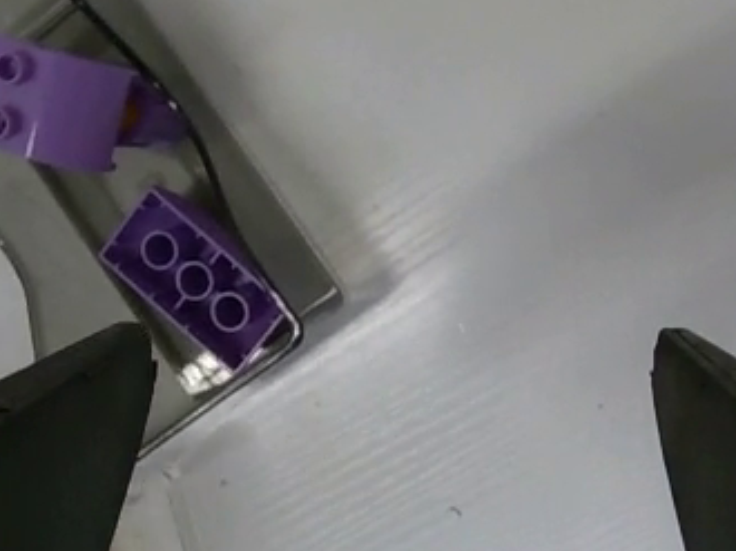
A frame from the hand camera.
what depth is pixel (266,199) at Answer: 314 mm
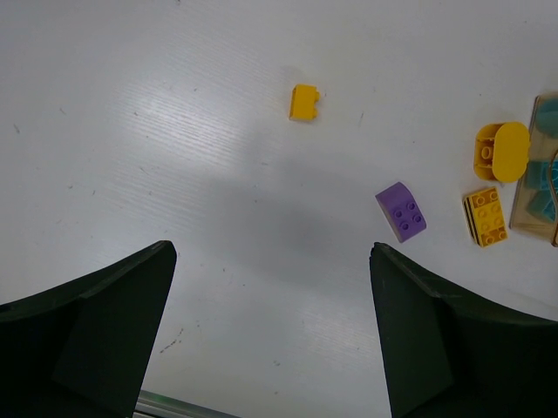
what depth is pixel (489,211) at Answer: 375 mm
